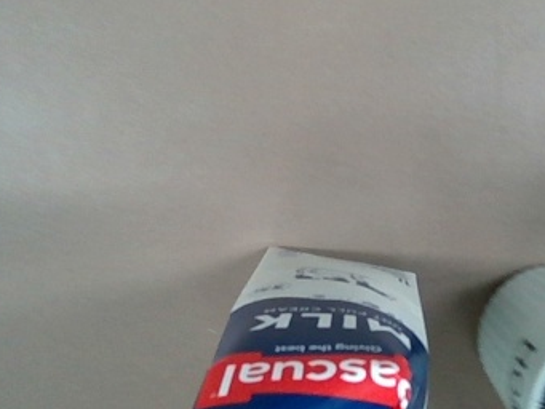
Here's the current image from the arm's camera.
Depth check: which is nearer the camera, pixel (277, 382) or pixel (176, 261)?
pixel (277, 382)
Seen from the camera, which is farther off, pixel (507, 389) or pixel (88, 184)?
pixel (88, 184)
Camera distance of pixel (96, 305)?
0.33 m
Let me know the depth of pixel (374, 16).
0.30 m
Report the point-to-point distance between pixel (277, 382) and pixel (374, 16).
0.21 m
